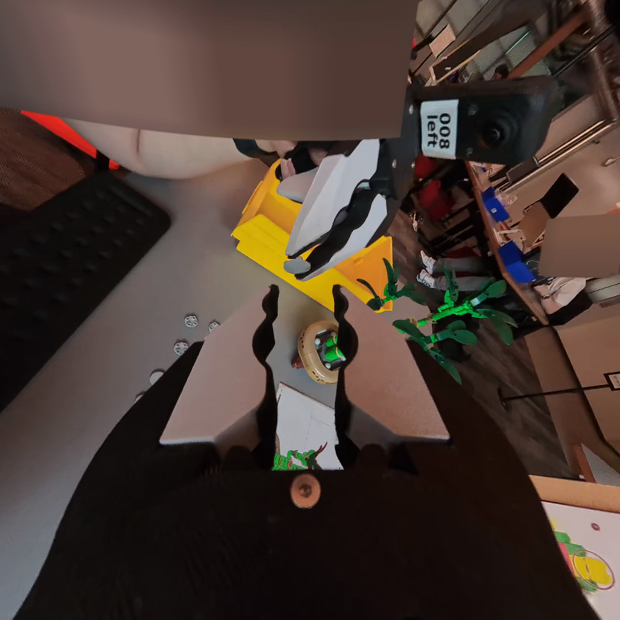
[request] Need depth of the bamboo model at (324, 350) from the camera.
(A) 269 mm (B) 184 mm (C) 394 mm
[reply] (C)
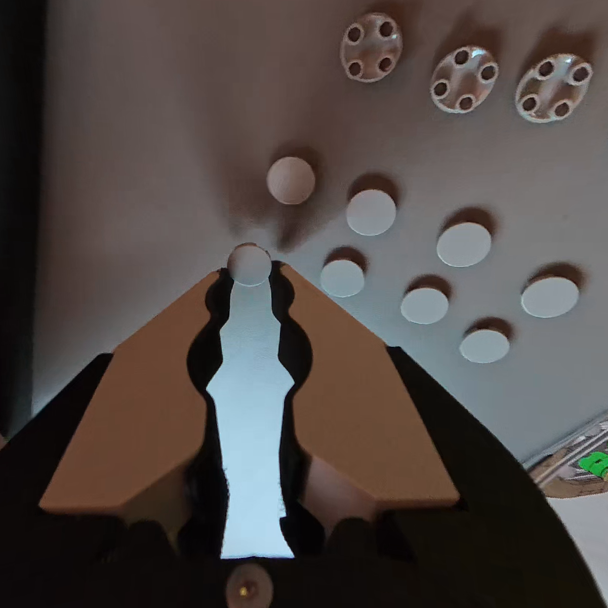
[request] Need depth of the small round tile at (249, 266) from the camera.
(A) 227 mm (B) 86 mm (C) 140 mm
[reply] (C)
